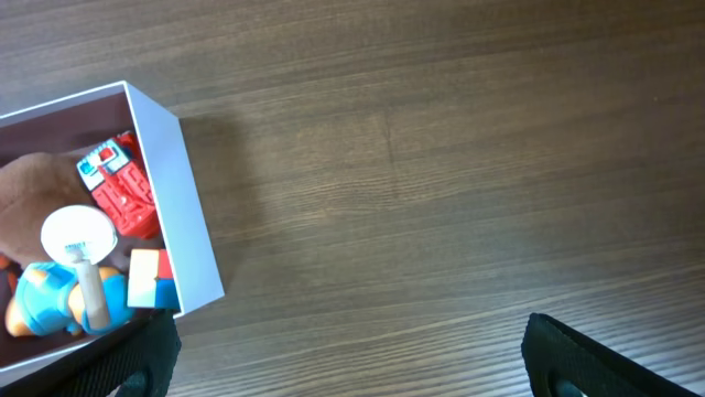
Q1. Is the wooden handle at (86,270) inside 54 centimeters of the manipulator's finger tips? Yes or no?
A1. Yes.

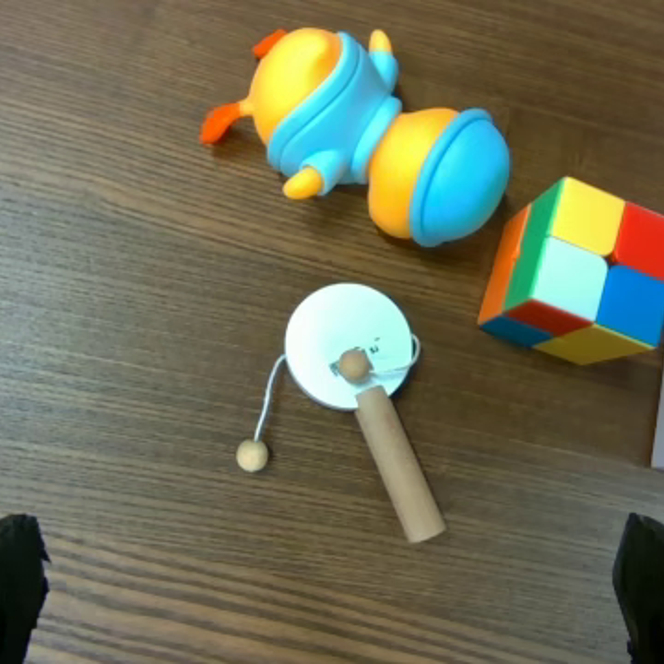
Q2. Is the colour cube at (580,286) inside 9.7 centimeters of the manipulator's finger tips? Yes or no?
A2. No.

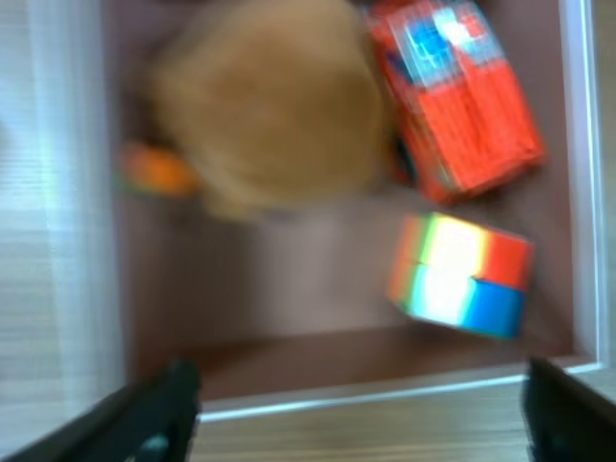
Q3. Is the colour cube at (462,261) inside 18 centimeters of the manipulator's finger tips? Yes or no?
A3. Yes.

